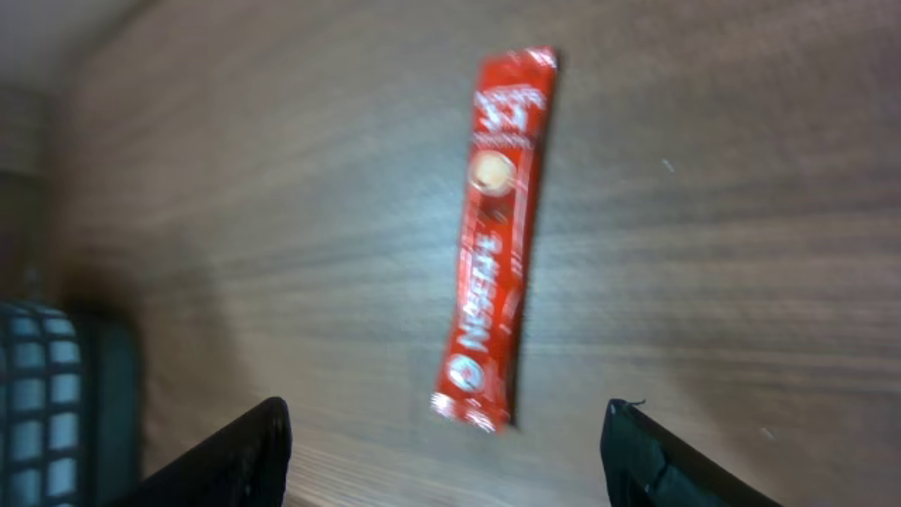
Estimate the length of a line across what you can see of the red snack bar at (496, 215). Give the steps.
Physical size: about 15.9 cm
Edges: (468, 422), (519, 50)
Size in the image = sqrt((519 - 468)^2 + (422 - 50)^2) = 375 px
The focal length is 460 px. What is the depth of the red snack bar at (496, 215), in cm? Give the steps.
Depth = focal length * physical size / size in the image = 460 * 15.9 / 375 = 19.5 cm
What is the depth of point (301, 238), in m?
0.28
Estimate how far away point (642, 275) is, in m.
0.17
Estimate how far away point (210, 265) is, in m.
0.33
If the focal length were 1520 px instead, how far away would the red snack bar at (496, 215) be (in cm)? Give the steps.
Depth = focal length * physical size / size in the image = 1520 * 15.9 / 375 = 64.4 cm
